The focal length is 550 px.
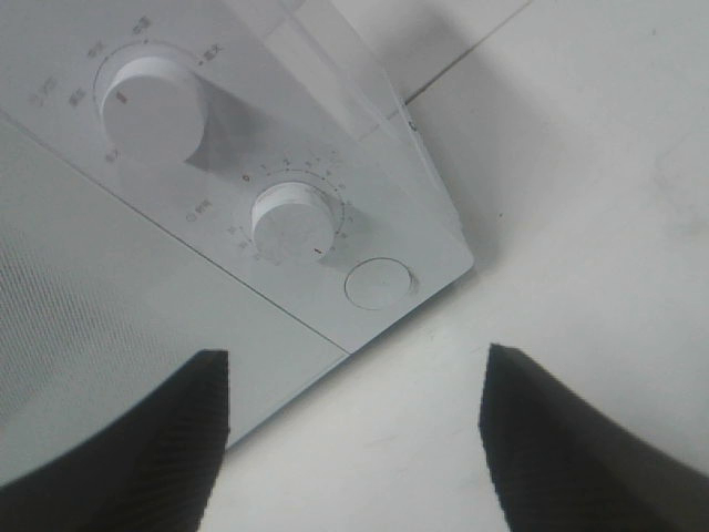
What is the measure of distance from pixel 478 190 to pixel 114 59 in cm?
22.9

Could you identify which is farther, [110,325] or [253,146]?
[110,325]

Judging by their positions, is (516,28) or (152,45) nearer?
(152,45)

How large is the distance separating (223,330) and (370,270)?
0.087 metres

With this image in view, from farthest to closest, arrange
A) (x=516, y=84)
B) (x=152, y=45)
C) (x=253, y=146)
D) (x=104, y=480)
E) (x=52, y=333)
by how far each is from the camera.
(x=516, y=84) → (x=52, y=333) → (x=253, y=146) → (x=152, y=45) → (x=104, y=480)

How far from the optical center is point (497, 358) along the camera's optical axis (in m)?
0.114

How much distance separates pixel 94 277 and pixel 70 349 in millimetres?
53

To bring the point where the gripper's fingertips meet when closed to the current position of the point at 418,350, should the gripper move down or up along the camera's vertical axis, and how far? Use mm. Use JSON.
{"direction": "down", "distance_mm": 29}

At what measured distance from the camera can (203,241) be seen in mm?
264

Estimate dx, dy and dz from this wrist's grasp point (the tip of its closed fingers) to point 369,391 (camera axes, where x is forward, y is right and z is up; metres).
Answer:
(0.199, 0.009, -0.054)

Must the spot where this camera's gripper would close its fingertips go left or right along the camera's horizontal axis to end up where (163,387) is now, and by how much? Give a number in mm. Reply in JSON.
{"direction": "left", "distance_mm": 34}

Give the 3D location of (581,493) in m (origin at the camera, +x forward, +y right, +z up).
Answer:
(0.076, 0.031, -0.034)

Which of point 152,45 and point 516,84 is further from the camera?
point 516,84

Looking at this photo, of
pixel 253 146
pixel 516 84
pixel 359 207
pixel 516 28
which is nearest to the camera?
pixel 253 146

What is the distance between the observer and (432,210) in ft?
0.924

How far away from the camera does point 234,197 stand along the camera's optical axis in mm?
251

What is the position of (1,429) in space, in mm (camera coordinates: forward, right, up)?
(314, -198, -104)

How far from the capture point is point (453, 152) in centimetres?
40.4

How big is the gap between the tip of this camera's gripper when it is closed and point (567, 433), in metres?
0.049

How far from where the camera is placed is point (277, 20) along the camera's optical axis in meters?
0.259

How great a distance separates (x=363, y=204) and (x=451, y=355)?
96 mm

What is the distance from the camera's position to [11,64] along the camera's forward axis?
0.687ft

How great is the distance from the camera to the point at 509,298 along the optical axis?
28.8 centimetres

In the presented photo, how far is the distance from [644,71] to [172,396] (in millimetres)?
328

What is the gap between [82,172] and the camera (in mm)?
238

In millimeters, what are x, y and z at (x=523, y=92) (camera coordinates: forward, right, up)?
(391, 119, 107)

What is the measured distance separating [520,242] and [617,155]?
6.8cm
